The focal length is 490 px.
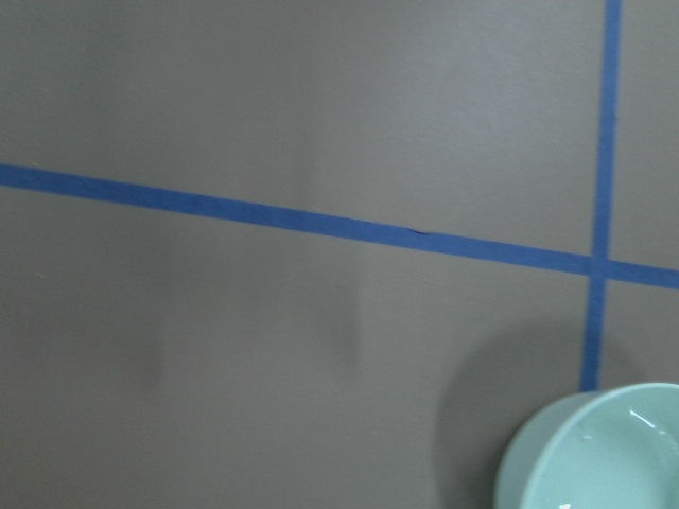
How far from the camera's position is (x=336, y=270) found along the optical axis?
0.23 m

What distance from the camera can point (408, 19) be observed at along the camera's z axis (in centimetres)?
24.9

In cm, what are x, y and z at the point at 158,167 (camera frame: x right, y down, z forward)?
(-8.3, -4.1, 22.6)

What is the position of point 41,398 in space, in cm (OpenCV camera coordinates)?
(-12.7, 6.1, 21.0)

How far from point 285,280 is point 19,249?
0.383ft

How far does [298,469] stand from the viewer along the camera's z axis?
0.22m

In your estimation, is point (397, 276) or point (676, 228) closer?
point (397, 276)

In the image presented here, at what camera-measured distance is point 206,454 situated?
217 mm

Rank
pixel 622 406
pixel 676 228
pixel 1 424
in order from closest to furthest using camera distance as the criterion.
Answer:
pixel 1 424 → pixel 622 406 → pixel 676 228

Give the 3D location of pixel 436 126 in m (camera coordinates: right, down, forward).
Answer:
(0.048, -0.065, 0.246)

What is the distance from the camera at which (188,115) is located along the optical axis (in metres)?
0.23

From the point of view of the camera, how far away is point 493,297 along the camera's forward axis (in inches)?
9.49

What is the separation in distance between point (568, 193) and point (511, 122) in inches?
1.83

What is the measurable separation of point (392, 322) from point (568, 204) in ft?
0.36

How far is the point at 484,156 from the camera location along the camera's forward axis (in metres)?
0.25

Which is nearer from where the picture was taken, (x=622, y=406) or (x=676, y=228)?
(x=622, y=406)

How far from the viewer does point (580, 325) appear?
0.806 feet

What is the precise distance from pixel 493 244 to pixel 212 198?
0.14 meters

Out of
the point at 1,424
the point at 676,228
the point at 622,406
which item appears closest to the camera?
the point at 1,424

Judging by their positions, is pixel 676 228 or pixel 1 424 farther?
pixel 676 228

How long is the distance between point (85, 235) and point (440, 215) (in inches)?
6.48

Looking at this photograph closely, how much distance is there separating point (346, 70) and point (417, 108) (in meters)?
0.04

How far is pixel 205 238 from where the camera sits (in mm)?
226
